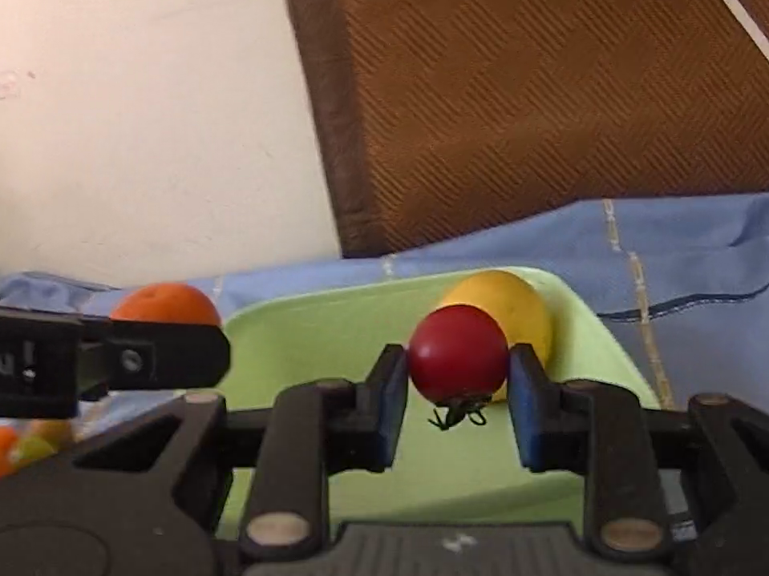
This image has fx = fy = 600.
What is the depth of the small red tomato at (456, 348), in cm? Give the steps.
Physical size ≈ 2.3 cm
Edge pixels: (449, 305), (465, 397)
Size in pixels = √((465 - 449)² + (397 - 305)²) = 93 px
Distance = focal length × physical size / size in pixels = 600 × 2.3 / 93 = 14.8 cm
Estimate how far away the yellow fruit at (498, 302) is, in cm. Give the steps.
Physical size ≈ 4.7 cm
Edge pixels: (461, 281), (552, 333)
Size in pixels = √((552 - 461)² + (333 - 281)²) = 105 px
Distance = focal length × physical size / size in pixels = 600 × 4.7 / 105 = 26.9 cm
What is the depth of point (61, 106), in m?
0.438
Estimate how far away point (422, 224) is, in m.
0.426
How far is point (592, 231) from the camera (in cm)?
39.8
